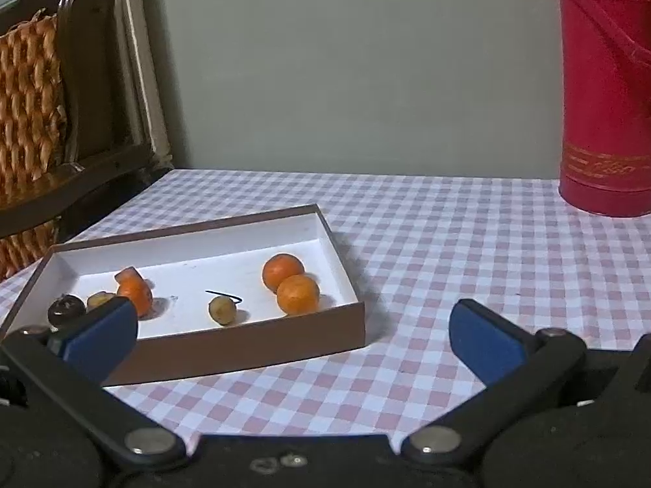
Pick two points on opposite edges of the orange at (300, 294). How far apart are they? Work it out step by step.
Real span ≈ 3.8 cm
Edges: (276, 294), (319, 294)
Span in the image = 319 - 276 = 43 px
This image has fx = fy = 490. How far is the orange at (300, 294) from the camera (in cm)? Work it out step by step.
Distance = focal length * real span / span in the image = 490 * 3.8 / 43 = 43.3 cm
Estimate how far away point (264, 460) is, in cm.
5.4
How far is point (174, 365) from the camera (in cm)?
36.1
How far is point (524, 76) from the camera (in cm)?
63.4
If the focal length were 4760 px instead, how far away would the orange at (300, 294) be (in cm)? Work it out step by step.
Distance = focal length * real span / span in the image = 4760 * 3.8 / 43 = 420.7 cm
